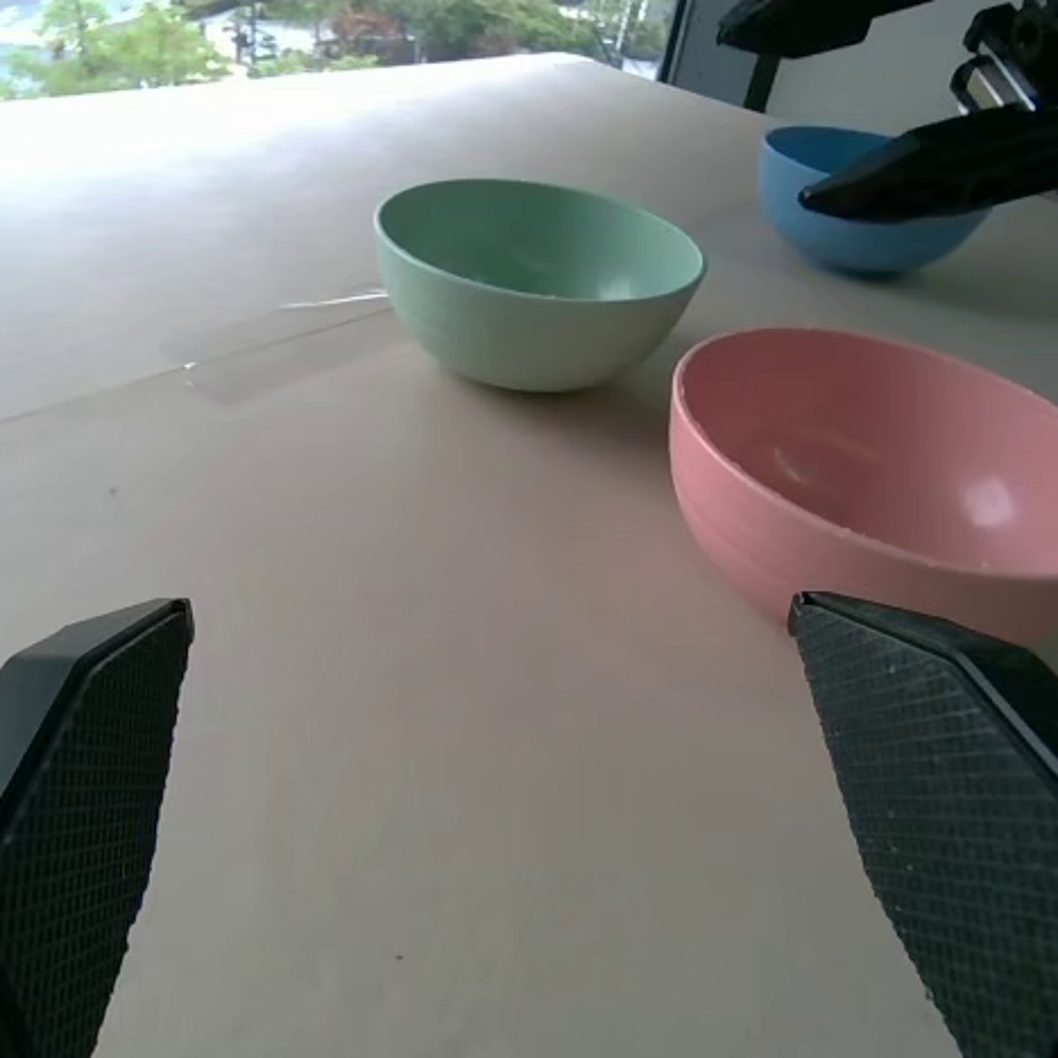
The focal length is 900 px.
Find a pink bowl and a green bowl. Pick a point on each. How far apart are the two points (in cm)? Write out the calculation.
Pink bowl: at (862, 465), depth ~ 31.4 cm
Green bowl: at (495, 316), depth ~ 32.7 cm
Difference in the image plane ~ 14.1 cm
Depth difference = 32.7 - 31.4 = 1.3 cm
Distance = sqrt(difference in the image plane**2 + depth difference**2) = sqrt(14.1**2 + 1.3**2) = 14.2 cm
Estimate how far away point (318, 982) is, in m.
0.178
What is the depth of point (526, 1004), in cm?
17.9
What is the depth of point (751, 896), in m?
0.202
